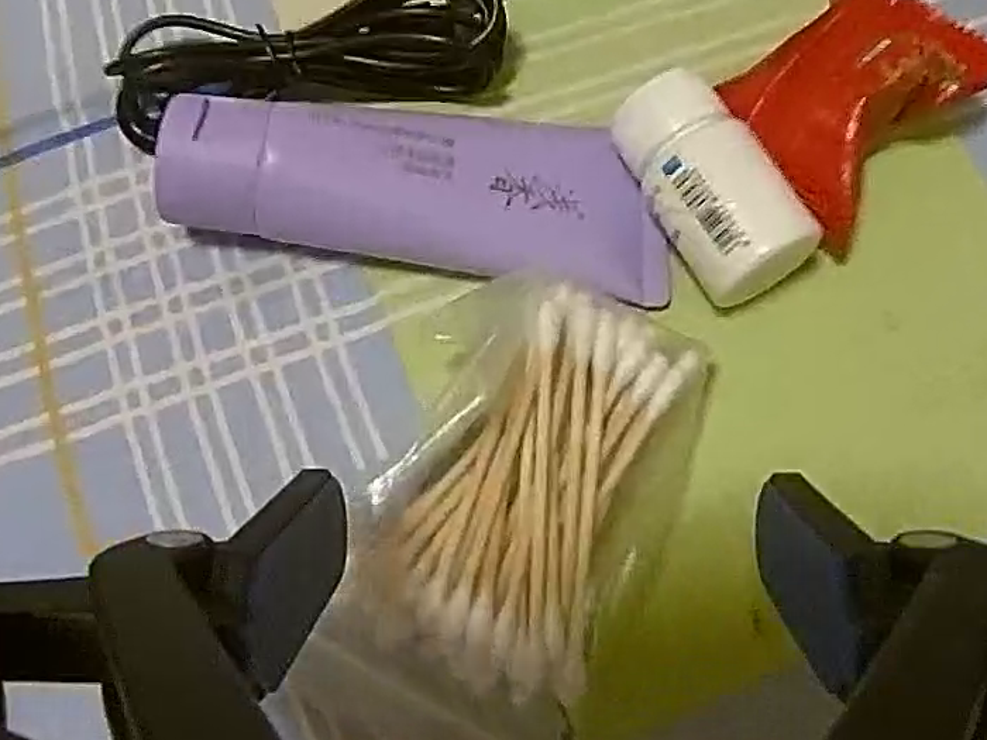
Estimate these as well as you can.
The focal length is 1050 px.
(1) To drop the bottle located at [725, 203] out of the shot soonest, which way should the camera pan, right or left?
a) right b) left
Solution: b) left
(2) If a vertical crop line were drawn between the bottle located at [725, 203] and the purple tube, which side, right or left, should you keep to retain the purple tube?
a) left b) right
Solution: a) left
